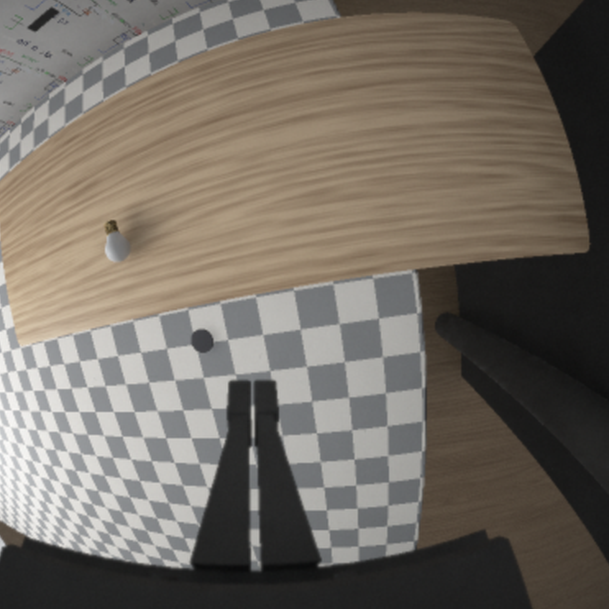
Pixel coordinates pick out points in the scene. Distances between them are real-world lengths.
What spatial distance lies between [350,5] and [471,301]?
1.244 m

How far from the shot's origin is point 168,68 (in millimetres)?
217

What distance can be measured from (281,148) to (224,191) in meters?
0.054

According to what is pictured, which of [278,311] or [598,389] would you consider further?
[598,389]

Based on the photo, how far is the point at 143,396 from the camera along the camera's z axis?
0.852ft

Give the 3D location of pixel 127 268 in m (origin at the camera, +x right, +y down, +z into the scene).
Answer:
(-0.152, -0.035, 0.244)

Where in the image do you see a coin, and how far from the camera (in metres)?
(202,340), 0.243 metres

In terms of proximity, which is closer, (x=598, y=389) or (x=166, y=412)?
(x=166, y=412)

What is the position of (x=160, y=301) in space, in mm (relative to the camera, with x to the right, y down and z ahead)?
(-119, -5, 244)

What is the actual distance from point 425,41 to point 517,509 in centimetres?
174.2

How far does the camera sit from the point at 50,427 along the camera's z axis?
287 millimetres

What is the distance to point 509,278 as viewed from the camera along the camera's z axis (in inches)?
24.78

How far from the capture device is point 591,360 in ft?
1.161

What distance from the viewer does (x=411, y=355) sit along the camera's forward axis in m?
0.228

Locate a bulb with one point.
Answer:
(115, 243)

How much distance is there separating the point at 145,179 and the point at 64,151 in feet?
0.408

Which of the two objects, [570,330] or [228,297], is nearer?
[228,297]

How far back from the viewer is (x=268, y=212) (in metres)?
0.226

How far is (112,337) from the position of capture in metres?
0.256
